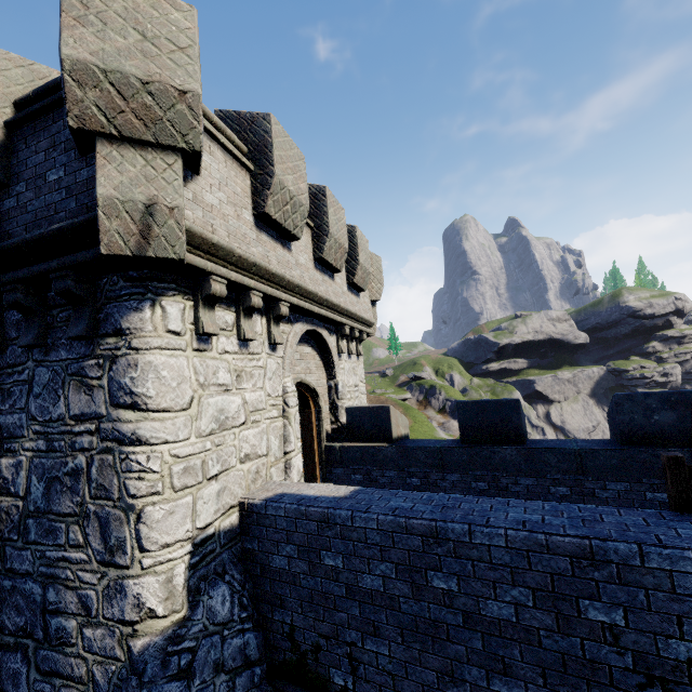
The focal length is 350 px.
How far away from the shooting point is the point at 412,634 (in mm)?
4129

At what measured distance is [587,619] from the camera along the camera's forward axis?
3326 millimetres

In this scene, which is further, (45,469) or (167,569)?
(45,469)

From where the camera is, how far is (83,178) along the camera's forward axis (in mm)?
4199

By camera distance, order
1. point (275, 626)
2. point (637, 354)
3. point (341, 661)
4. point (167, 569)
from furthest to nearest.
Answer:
1. point (637, 354)
2. point (275, 626)
3. point (341, 661)
4. point (167, 569)

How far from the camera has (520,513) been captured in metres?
4.07

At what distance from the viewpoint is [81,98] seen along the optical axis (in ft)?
12.3

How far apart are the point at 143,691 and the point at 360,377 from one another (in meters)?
9.70

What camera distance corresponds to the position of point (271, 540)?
5.21 meters

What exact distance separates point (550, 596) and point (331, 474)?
6.44 metres

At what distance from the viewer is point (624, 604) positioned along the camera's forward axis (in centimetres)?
320

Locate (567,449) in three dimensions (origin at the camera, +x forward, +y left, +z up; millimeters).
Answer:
(6801, -4346, -2030)

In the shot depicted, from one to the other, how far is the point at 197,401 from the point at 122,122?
11.6 ft

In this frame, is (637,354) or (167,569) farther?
(637,354)

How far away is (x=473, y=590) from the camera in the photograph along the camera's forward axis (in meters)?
3.83

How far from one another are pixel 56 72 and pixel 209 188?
3.27 m

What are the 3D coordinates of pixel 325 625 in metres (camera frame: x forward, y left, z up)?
(4.70, 0.27, -3.80)

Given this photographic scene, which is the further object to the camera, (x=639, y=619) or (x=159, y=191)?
(x=159, y=191)

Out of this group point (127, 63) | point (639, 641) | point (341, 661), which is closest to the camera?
point (639, 641)

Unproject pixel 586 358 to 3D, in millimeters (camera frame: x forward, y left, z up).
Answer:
(77812, -54104, -2796)

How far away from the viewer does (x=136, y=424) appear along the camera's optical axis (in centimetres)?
437

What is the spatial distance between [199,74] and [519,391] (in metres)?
76.9

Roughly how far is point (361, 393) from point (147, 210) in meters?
9.70
